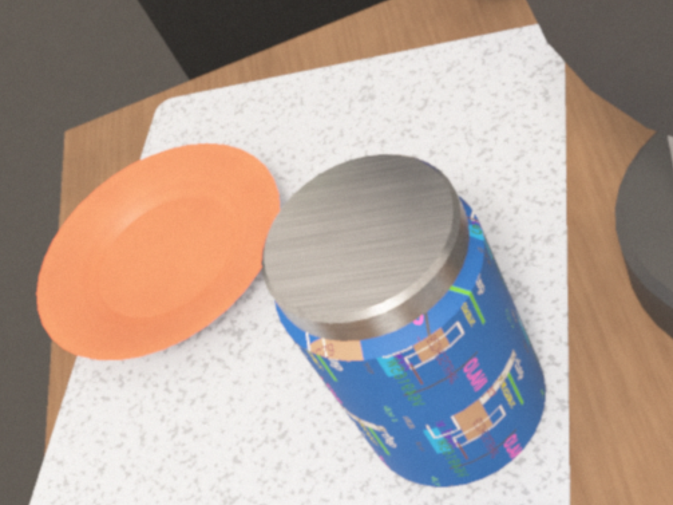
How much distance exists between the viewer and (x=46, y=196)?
2.154m

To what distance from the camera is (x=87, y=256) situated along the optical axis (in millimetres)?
580

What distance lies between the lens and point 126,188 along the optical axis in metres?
0.599

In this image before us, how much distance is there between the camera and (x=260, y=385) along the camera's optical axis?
0.492 m

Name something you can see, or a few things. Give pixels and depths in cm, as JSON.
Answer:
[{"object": "jar", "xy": [406, 318], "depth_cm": 33.9}, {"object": "plate", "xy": [157, 252], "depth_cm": 56.8}]

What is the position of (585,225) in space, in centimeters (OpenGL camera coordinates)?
(11.4, 1.2, -47.9)

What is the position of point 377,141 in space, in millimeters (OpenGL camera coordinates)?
(22, 60, -563)

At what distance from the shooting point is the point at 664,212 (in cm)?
42.4

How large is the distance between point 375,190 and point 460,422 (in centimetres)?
9.1

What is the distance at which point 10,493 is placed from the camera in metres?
1.706

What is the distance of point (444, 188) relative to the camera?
1.159ft

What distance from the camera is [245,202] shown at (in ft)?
1.826
